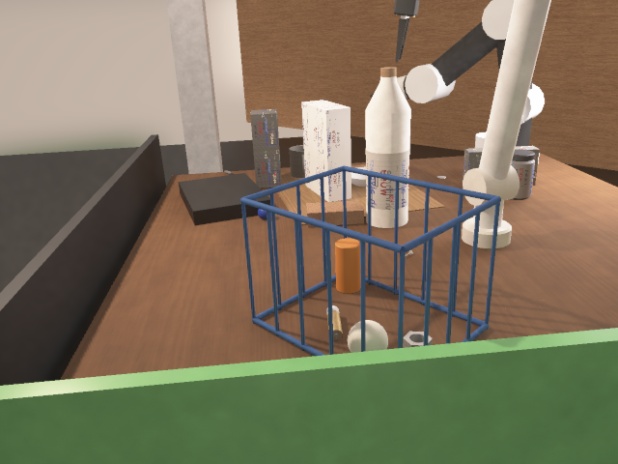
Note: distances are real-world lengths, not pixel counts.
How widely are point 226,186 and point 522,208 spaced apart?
695 mm

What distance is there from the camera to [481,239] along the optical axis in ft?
3.116

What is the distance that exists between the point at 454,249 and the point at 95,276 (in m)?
0.605

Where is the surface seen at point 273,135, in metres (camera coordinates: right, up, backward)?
(-0.089, 0.244, -1.324)

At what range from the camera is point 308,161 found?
1.323 meters

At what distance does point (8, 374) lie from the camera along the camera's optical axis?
57.8 centimetres

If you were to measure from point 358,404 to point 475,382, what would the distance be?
0.111 m

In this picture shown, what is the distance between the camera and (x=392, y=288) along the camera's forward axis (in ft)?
2.674

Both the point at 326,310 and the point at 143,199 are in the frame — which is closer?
the point at 326,310

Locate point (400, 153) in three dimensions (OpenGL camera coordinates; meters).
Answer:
(0.178, 0.153, -1.018)

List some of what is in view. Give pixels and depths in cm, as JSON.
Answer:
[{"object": "cylinder", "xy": [348, 265], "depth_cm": 80.4}, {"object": "box", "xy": [327, 146], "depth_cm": 119.1}, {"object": "battery", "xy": [337, 324], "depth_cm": 70.9}]

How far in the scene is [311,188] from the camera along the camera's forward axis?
4.383ft

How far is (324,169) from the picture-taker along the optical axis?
1227 millimetres

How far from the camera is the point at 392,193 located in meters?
1.044

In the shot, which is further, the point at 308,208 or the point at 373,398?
the point at 308,208

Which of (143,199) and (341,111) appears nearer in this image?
(341,111)

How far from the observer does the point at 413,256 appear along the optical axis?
94.3cm

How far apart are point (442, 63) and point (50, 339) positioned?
1221 mm
